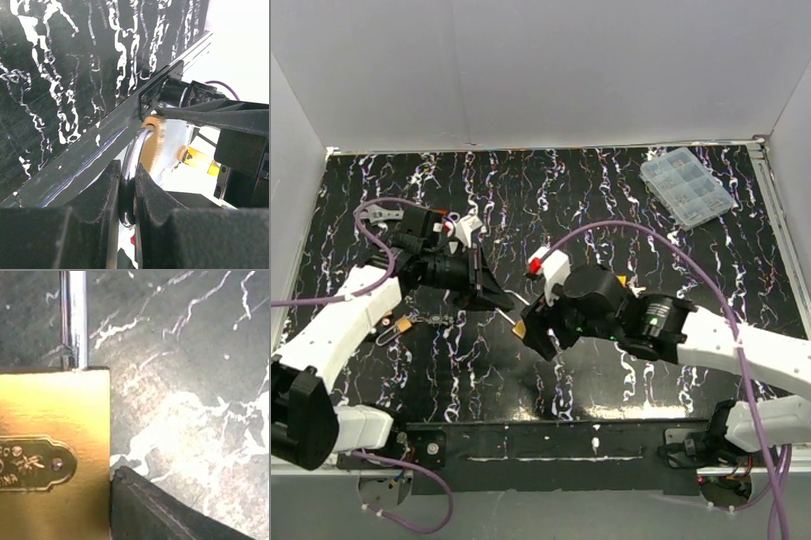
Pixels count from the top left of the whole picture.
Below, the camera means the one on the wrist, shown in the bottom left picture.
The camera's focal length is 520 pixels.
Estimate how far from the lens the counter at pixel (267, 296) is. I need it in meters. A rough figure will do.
That's 0.32 meters.
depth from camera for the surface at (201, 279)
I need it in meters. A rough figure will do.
0.32 meters.
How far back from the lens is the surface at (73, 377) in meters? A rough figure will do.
Roughly 0.14 meters.
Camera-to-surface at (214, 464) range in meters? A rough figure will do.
It's about 0.31 meters away.
